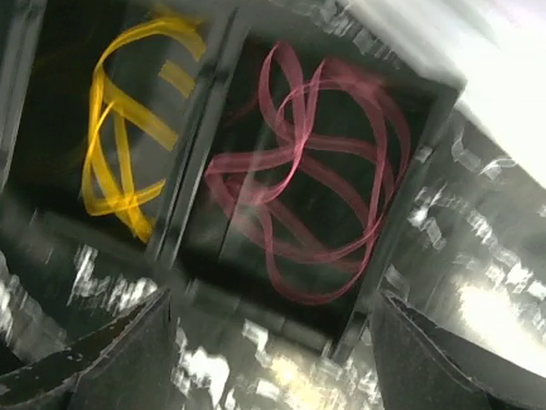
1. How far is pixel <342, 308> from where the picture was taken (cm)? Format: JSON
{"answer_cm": 33.0}
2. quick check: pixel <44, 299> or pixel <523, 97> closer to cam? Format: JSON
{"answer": "pixel <523, 97>"}
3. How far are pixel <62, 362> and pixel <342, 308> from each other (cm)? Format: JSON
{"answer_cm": 26.0}
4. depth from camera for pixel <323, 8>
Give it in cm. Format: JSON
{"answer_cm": 32.5}
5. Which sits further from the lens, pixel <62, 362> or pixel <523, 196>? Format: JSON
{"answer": "pixel <523, 196>"}
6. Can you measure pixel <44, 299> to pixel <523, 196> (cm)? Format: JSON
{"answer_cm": 36.6}
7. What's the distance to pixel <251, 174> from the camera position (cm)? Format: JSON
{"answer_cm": 34.3}
